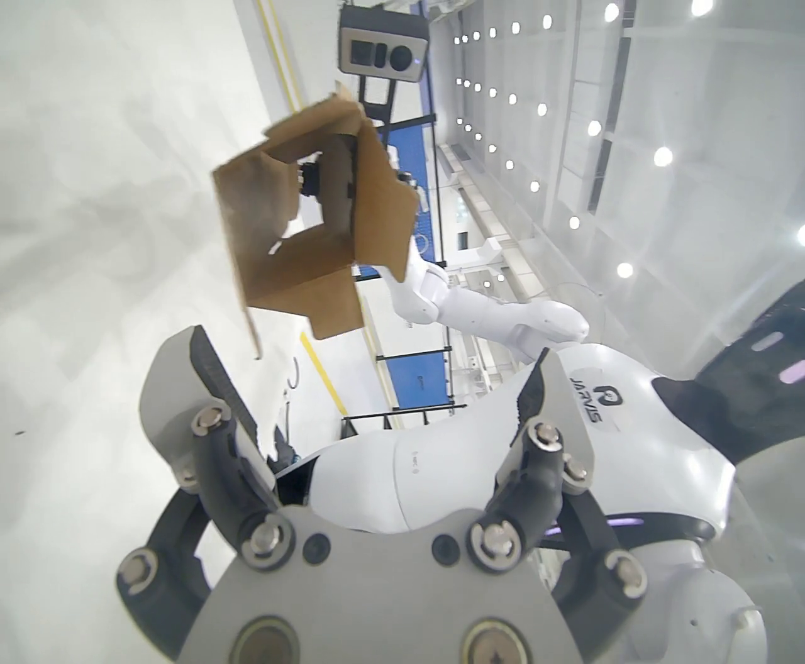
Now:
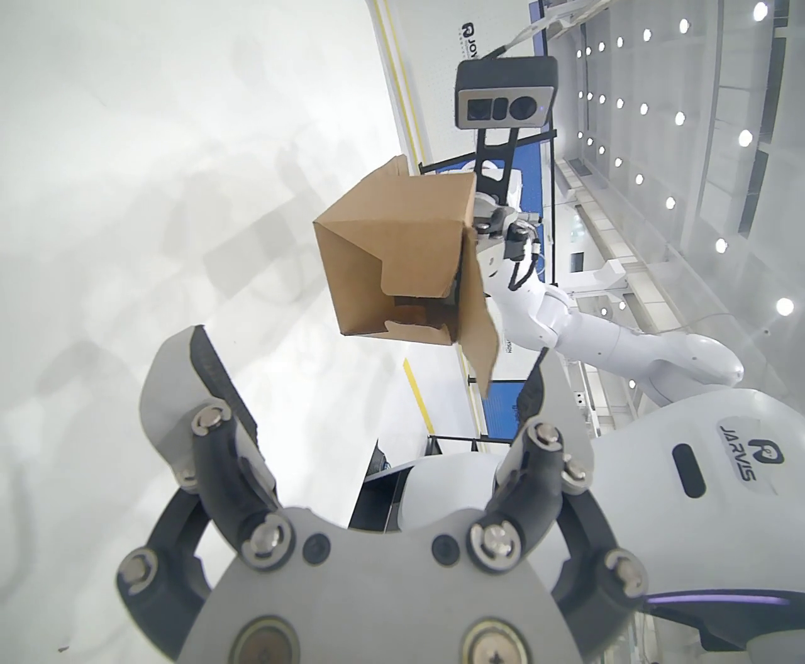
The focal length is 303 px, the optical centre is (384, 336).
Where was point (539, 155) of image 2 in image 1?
[422, 138]
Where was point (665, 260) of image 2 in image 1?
[531, 237]
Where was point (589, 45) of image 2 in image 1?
[465, 33]
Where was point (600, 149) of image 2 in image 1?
[477, 136]
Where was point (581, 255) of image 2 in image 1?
[465, 234]
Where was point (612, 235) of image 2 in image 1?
[490, 216]
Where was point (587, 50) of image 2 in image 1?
[464, 38]
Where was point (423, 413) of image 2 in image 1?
[333, 396]
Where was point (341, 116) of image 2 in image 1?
[186, 76]
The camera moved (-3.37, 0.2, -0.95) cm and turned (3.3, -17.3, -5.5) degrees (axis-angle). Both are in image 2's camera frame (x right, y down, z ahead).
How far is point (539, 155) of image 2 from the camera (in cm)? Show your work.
Match in image 1: (422, 138)
Lens distortion: small
With the camera's turn undone = (422, 138) rotated by (-3.3, 17.3, 5.5) degrees = (538, 154)
Disparity in x = 538 − 539 = -1 px, too small to triangulate
Depth ≈ 246.8 cm
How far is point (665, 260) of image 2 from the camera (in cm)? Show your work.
Match in image 1: (531, 237)
Lens distortion: too large to triangulate
Depth ≈ 447.2 cm
